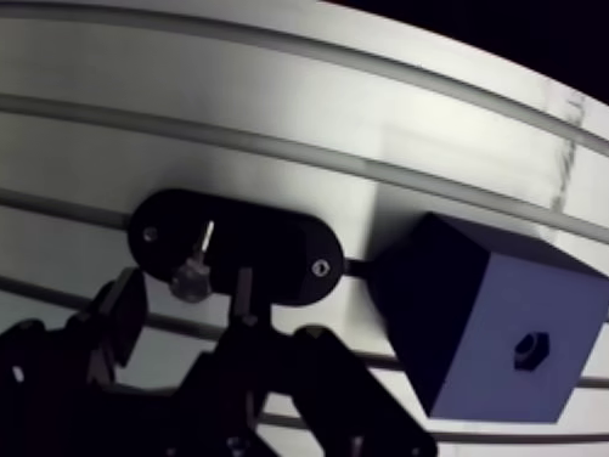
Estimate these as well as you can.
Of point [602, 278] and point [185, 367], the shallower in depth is point [602, 278].
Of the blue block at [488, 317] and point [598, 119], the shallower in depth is the blue block at [488, 317].
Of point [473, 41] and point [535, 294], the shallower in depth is point [535, 294].
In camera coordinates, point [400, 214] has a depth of 22.9 cm.
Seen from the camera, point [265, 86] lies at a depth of 20.8 cm.
